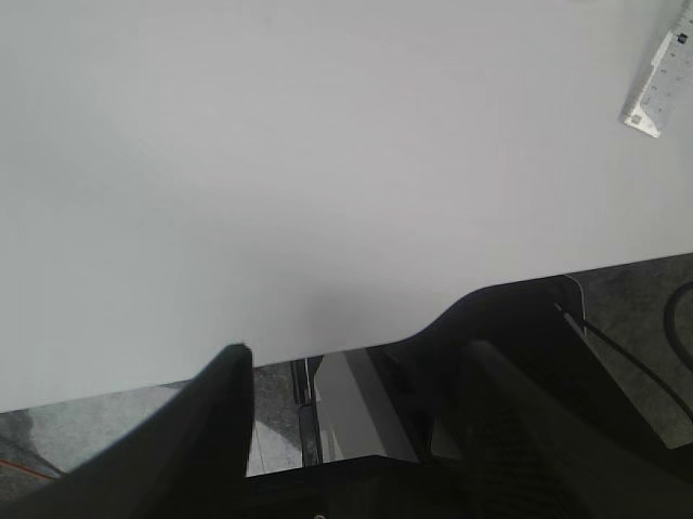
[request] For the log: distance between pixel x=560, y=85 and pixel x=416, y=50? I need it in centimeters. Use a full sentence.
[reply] The Euclidean distance from pixel x=560, y=85 to pixel x=416, y=50 measures 9.0 cm.
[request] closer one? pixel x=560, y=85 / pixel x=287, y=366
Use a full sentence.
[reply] Of pixel x=287, y=366 and pixel x=560, y=85, the one nearer the lens is pixel x=560, y=85.
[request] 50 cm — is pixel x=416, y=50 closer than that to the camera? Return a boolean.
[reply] True
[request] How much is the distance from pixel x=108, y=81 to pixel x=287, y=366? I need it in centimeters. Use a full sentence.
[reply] The direct distance between pixel x=108, y=81 and pixel x=287, y=366 works out to 83.3 cm.
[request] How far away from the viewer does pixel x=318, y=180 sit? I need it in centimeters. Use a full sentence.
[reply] Relative to the camera, pixel x=318, y=180 sits at a depth of 30.6 cm.
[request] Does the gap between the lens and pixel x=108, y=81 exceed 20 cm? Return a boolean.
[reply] True
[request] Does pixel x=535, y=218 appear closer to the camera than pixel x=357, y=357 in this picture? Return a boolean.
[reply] True
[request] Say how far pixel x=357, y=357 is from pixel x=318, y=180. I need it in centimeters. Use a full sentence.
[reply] distance from pixel x=357, y=357 to pixel x=318, y=180 is roughly 59.3 cm
